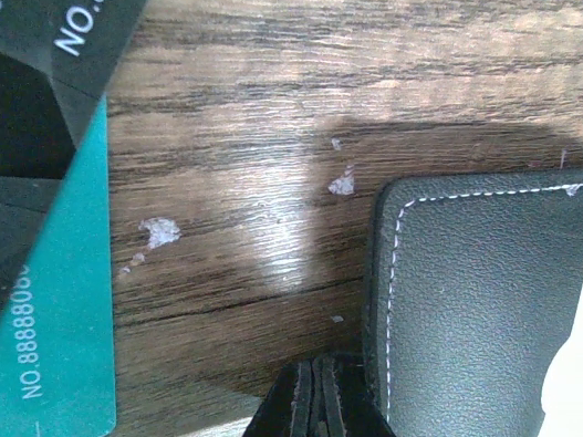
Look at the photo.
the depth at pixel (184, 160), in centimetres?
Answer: 6.8
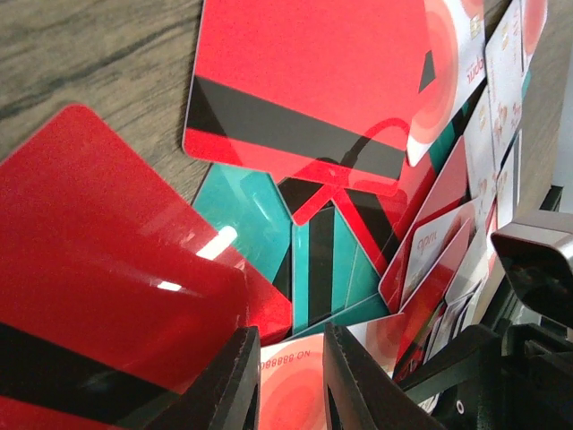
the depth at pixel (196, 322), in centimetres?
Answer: 8.7
